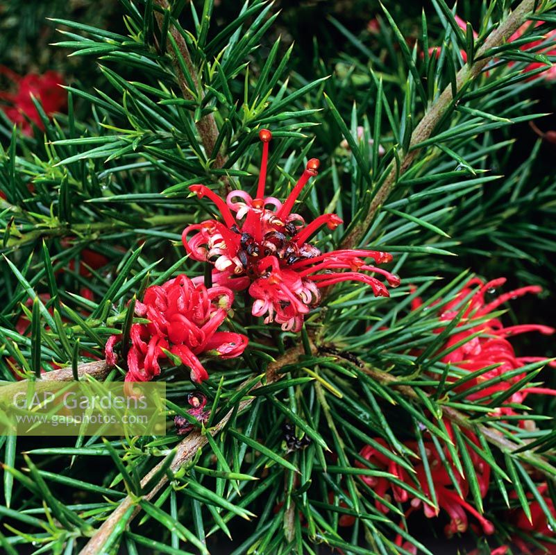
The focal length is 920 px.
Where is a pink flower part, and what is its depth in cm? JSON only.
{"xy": [278, 250], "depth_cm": 21.2}
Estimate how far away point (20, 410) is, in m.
0.200
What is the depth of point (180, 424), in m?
0.208
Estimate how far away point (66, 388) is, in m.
0.201
